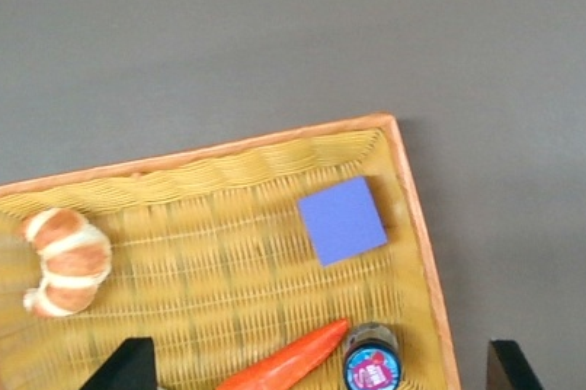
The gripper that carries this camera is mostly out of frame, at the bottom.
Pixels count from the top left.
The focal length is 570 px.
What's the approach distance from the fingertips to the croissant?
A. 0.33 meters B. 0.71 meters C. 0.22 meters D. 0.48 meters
A. 0.33 meters
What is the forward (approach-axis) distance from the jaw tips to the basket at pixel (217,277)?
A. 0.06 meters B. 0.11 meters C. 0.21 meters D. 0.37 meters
D. 0.37 meters
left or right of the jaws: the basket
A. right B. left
B. left
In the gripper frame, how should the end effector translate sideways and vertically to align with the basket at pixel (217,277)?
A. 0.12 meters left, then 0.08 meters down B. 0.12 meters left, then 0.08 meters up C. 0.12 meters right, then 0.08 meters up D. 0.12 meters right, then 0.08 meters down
A. 0.12 meters left, then 0.08 meters down
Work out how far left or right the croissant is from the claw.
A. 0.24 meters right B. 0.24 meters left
B. 0.24 meters left
